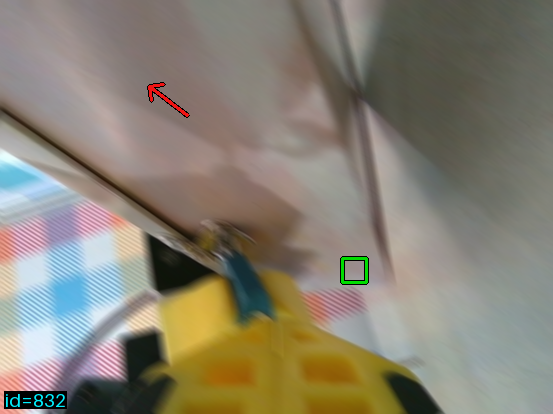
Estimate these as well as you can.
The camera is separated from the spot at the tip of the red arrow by 7.4 cm.
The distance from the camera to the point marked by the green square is 17.6 cm.
